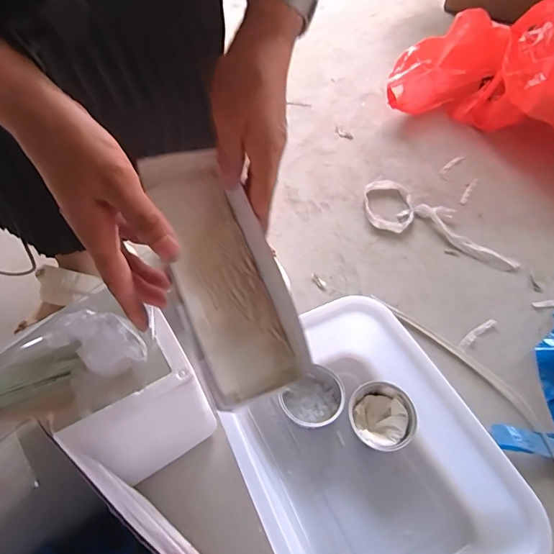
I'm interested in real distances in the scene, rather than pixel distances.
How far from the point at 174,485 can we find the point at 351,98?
38.34 inches

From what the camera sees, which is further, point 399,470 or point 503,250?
point 503,250

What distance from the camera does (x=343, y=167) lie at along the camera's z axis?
0.893 metres

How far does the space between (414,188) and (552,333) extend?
36.6 cm

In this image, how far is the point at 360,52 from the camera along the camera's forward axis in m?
1.286

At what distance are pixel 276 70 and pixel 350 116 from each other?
29.85 inches

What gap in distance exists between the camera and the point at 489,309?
26.06 inches

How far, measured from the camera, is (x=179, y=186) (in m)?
0.396

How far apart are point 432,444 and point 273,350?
0.282 metres

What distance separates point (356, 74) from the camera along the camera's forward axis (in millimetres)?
1172

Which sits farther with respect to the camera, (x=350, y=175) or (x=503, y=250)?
(x=350, y=175)

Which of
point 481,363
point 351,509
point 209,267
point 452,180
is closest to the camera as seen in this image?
point 209,267

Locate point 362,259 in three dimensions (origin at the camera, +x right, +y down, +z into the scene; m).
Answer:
(0.148, -0.030, 0.730)

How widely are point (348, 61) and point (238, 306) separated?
3.551 ft

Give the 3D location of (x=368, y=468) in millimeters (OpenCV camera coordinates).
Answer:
(112, 234, 517)

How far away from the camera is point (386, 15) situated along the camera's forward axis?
1.475 meters

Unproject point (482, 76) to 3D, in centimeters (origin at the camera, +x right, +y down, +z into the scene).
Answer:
(51.1, -49.8, 105.2)

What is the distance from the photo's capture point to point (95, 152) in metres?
0.260

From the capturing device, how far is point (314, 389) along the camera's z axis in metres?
0.566

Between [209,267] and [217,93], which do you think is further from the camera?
[209,267]

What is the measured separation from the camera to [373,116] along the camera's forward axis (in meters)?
1.034

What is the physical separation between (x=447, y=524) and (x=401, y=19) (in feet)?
5.017

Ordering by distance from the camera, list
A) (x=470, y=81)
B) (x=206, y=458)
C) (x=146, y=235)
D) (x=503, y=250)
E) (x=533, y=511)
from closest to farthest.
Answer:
(x=146, y=235)
(x=533, y=511)
(x=206, y=458)
(x=503, y=250)
(x=470, y=81)
